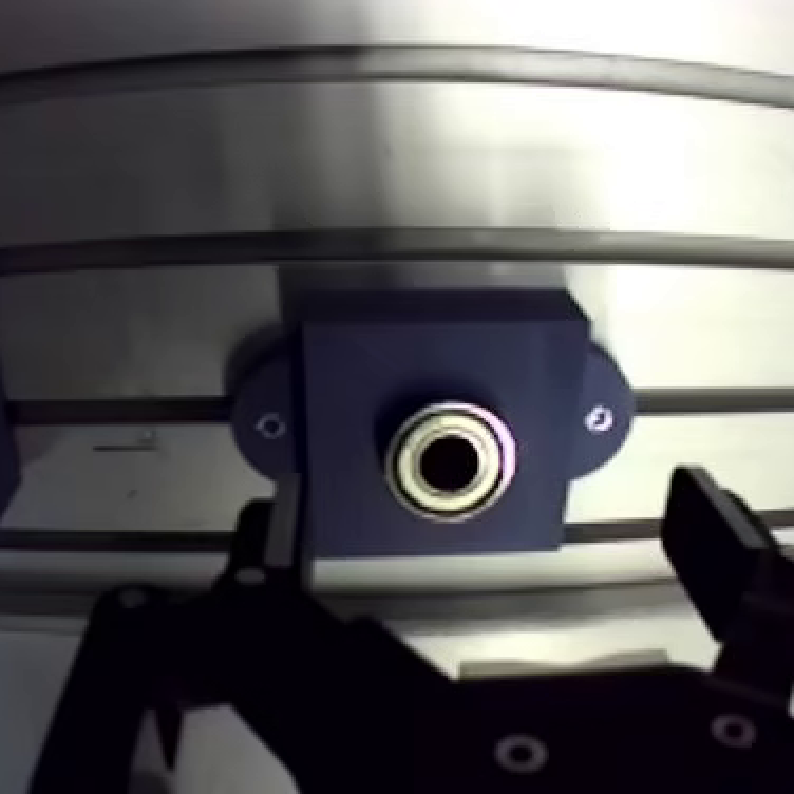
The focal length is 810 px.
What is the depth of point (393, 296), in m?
0.216
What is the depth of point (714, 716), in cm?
8.3
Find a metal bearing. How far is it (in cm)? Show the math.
Location: (450, 457)
Endpoints: (387, 461), (516, 461)
Span in pixels = 516 - 387 = 129 px
True span ≈ 3.5 cm
Distance from the camera = focal length · true span / span in pixels = 810 · 3.5 / 129 = 22.0 cm
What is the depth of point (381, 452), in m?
0.218
